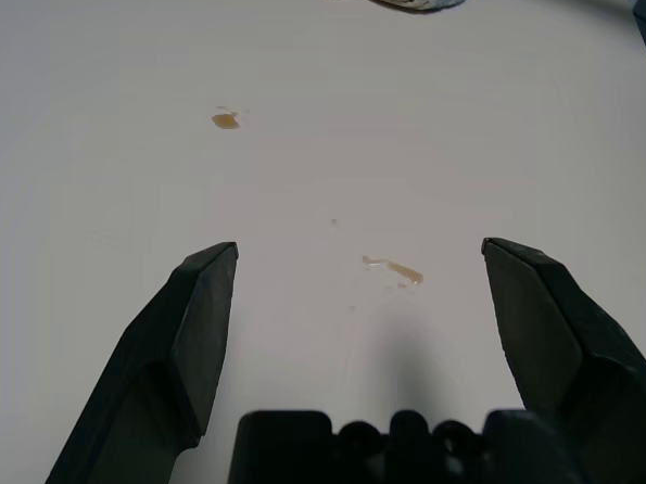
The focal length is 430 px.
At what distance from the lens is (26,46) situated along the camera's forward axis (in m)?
0.365

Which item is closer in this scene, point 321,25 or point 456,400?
point 456,400

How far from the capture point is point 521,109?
32.9cm

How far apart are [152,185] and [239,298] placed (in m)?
0.101

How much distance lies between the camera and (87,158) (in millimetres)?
274

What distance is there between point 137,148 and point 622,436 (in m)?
0.290

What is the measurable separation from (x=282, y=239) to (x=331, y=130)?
0.106m

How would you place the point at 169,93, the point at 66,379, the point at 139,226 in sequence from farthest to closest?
the point at 169,93, the point at 139,226, the point at 66,379

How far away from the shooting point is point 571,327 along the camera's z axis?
8.5cm

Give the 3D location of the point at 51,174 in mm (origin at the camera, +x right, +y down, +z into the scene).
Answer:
(-167, -42, 264)

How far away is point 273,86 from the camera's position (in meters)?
0.338

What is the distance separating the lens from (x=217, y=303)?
4.32 inches

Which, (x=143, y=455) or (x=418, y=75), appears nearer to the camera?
(x=143, y=455)

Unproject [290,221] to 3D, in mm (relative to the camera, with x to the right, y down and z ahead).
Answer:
(-18, -12, 246)

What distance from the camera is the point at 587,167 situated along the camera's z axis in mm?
286

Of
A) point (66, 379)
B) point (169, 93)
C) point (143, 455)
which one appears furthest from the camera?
point (169, 93)

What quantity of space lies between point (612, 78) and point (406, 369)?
0.340 metres

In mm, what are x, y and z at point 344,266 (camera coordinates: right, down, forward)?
(12, 13, 227)

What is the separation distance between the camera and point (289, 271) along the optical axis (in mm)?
223

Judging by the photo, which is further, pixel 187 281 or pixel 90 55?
pixel 90 55

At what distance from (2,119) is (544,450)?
1.201ft

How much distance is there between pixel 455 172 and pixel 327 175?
0.277ft

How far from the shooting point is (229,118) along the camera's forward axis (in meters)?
0.308
